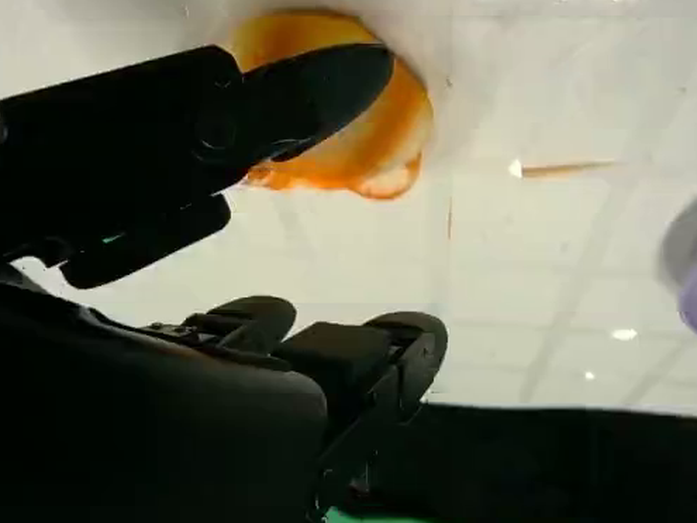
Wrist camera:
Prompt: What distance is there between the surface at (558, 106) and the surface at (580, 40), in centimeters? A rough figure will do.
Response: ~3 centimeters

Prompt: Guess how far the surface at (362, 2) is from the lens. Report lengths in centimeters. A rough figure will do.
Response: About 21 centimeters.

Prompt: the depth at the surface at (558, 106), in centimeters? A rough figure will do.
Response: Its depth is about 24 centimeters.

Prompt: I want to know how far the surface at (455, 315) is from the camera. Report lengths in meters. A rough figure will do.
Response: Its depth is about 0.41 meters.

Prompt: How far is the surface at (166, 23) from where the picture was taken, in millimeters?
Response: Around 221 millimeters.

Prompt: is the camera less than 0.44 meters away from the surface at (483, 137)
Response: yes

